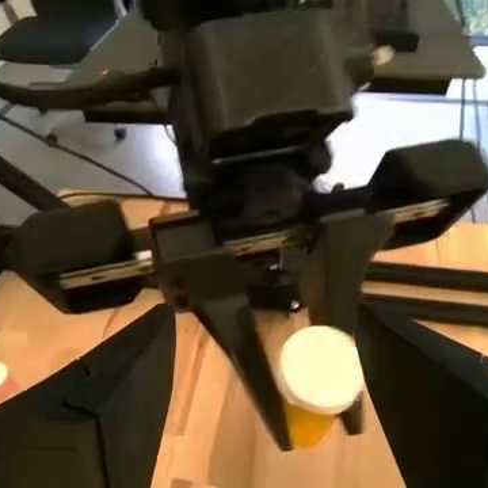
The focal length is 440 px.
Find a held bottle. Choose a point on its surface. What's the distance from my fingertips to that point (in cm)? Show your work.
Where the fingertips would meet: pixel (273, 319), depth ~ 10.9 cm
Held bottle: pixel (317, 387), depth ~ 13.1 cm
Forward = object depth - fingertip depth = 13.1 - 10.9 = 2.2 cm
Right of the fingertips ~ 1.5 cm
Down from the fingertips ~ 2.4 cm
Distance = sqrt(forward**2 + right**2 + down**2) = sqrt(2.2**2 + 1.5**2 + 2.4**2) = 3.6 cm
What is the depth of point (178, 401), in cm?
46.6
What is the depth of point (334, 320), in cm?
16.5
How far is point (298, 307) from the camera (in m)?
0.527
